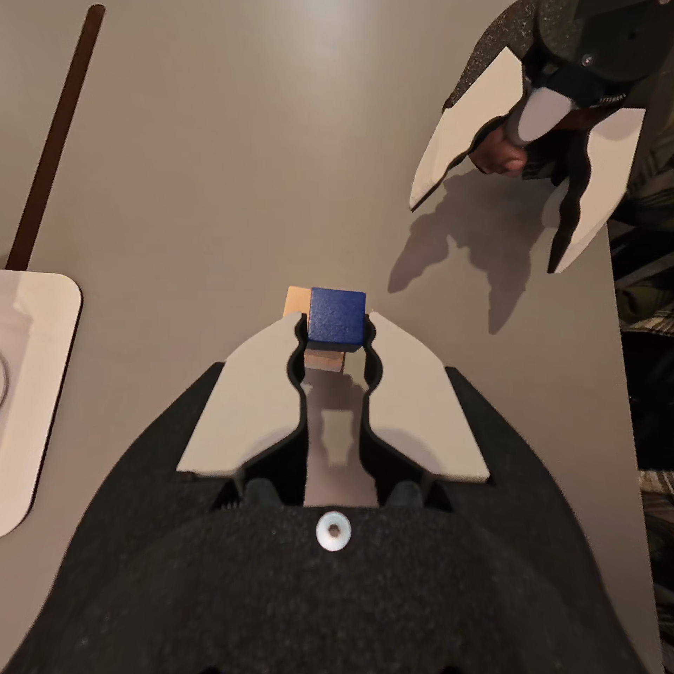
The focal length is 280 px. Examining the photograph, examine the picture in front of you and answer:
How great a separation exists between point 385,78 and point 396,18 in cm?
9.3

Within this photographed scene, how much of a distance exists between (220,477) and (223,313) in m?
0.23

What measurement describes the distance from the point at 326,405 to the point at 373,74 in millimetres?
379

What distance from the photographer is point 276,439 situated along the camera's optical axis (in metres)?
0.07

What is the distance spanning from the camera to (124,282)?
10.79 inches

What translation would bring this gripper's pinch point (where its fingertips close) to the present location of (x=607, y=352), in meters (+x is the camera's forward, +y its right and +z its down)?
(0.129, 0.261, 0.025)

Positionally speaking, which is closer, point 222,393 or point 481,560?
point 481,560

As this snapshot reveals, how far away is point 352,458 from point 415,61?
0.45 m

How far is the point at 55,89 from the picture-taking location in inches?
12.37

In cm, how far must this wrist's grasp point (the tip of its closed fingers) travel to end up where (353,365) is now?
12.7

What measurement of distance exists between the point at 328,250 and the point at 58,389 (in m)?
0.28

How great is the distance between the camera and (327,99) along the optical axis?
321mm

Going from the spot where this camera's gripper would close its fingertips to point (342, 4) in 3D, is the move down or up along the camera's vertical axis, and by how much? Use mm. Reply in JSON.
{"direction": "up", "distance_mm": 401}

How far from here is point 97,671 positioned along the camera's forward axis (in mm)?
36

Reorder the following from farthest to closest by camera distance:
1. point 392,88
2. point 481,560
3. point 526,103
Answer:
point 392,88 > point 526,103 > point 481,560

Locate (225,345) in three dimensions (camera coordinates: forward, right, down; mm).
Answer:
(265, -104, 8)

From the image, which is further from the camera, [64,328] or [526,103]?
[64,328]

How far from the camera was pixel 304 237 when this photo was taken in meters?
0.29

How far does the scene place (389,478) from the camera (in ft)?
0.23

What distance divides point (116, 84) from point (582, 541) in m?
0.51

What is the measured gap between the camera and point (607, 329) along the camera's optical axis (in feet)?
0.91

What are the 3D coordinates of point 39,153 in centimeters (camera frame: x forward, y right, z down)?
(29.8, -31.4, -19.4)

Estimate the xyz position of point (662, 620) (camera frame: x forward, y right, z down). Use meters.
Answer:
(0.308, 0.354, 0.309)

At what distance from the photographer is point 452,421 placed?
0.247ft

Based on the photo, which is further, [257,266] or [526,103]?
[257,266]

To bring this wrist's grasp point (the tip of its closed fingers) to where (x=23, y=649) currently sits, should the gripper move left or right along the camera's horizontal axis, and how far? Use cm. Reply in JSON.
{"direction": "left", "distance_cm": 4.3}

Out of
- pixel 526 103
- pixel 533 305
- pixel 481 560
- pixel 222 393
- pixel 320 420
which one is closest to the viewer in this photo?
pixel 481 560
